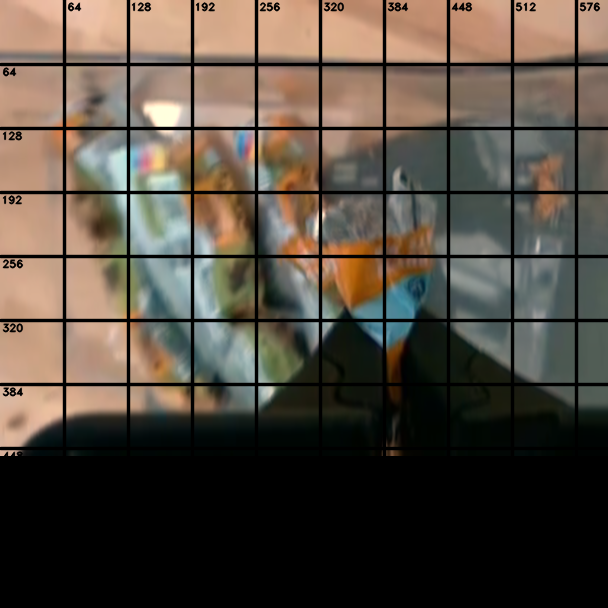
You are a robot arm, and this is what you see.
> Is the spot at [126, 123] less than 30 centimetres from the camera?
yes
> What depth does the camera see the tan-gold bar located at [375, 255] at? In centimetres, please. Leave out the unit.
8.6
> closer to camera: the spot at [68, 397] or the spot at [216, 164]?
spot at [216, 164]
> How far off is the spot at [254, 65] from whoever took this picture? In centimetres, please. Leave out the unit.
18.3
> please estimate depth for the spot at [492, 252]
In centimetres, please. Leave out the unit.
17.7
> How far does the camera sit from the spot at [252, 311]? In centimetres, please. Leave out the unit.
19.3
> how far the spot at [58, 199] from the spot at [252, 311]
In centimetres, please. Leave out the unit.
10.6
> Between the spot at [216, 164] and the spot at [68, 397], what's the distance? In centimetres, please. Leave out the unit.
15.3
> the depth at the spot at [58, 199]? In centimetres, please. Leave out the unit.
22.0
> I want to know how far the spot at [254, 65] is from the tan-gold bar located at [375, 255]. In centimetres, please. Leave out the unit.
12.3
